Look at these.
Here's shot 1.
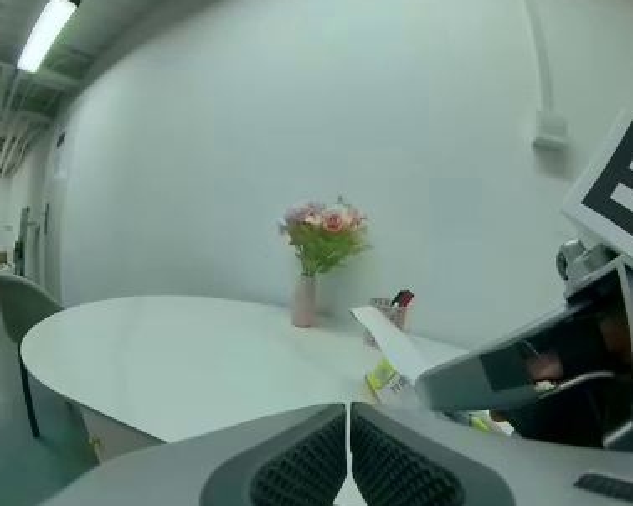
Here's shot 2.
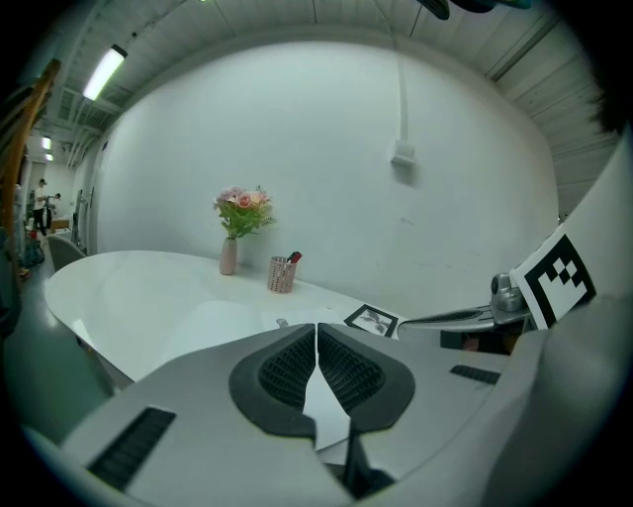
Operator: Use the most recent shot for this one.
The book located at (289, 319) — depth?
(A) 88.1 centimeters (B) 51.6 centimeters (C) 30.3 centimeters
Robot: (C)
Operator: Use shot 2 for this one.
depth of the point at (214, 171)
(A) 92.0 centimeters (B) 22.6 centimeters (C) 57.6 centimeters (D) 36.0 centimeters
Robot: (C)
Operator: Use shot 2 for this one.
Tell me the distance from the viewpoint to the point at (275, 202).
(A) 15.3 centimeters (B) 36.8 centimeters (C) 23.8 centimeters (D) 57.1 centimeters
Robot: (D)
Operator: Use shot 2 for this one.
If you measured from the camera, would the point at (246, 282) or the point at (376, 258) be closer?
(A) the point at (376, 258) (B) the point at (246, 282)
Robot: (B)
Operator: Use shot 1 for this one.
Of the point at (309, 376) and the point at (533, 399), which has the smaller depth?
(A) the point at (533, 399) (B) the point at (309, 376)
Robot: (A)
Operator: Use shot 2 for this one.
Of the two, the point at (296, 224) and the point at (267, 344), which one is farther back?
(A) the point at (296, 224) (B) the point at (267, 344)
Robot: (A)
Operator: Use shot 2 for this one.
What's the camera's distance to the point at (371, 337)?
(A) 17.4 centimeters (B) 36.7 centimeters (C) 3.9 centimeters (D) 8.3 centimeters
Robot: (D)
